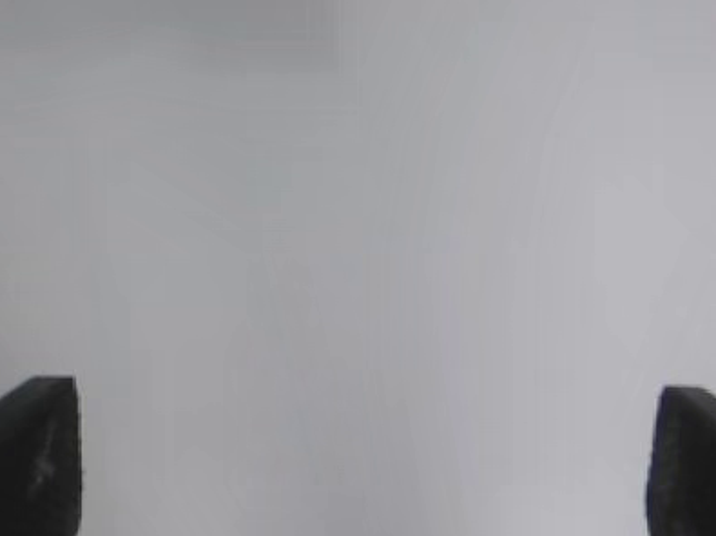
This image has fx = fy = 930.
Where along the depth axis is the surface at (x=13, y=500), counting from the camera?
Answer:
10.2 cm
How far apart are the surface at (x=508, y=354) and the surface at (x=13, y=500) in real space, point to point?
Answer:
18.5 cm
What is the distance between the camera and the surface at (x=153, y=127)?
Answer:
24.1 cm
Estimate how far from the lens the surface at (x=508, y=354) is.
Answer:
26.9 cm
